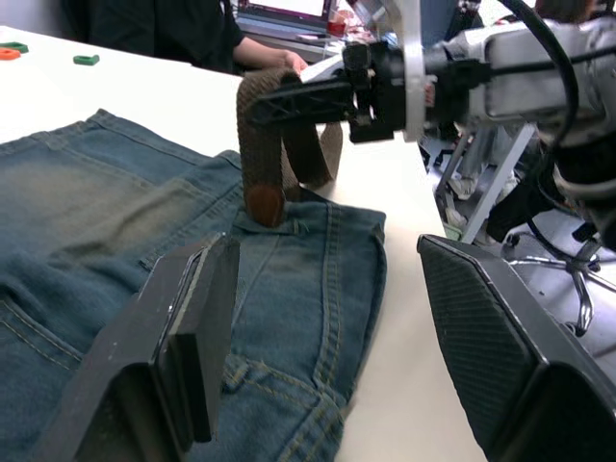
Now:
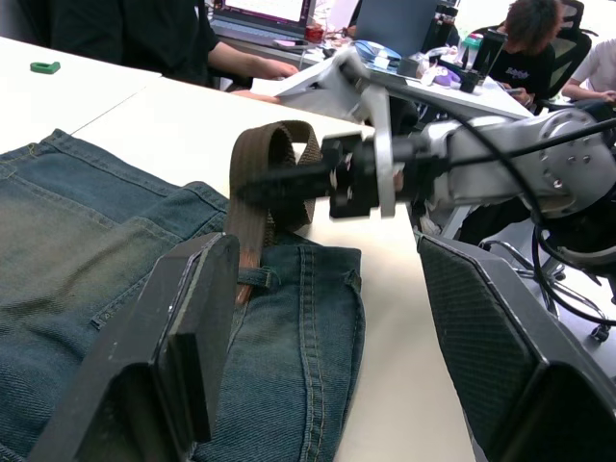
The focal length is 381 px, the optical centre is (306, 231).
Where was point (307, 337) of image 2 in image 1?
[329, 273]
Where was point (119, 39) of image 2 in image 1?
[152, 34]
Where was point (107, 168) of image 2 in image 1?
[146, 142]
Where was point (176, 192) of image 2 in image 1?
[209, 161]
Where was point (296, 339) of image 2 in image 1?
[319, 274]
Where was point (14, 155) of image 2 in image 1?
[65, 131]
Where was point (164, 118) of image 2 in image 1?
[195, 101]
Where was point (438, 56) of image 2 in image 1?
hidden
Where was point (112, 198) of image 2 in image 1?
[151, 166]
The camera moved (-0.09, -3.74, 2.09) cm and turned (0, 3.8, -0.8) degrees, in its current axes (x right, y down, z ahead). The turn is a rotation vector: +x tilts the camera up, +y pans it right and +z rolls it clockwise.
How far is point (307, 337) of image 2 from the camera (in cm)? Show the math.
Match in image 1: (329, 273)
Lens distortion: small
With the camera's turn undone = (329, 273) rotated by (0, -3.8, 0.8) degrees = (303, 273)
Shift in y = 273 - 337 = -64 px
Pixels from centre = 273 - 231 = 42 px
Depth = (focal length * move down - pixels from centre * move ahead) / shift = (381 * (-3.74) - 42 * 2.09) / (-64) = (-1424.94 - 87.78) / (-64) = -1512.72 / (-64) = 23.6 cm
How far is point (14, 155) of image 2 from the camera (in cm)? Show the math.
Match in image 1: (65, 131)
Lens distortion: small
With the camera's turn undone = (65, 131) rotated by (0, -3.8, 0.8) degrees = (30, 123)
Shift in y = 123 - 155 = -32 px
Pixels from centre = 123 - 231 = -108 px
Depth = (focal length * move down - pixels from centre * move ahead) / shift = (381 * (-3.74) - (-108) * 2.09) / (-32) = (-1424.94 - (-225.72)) / (-32) = -1199.22 / (-32) = 37.5 cm
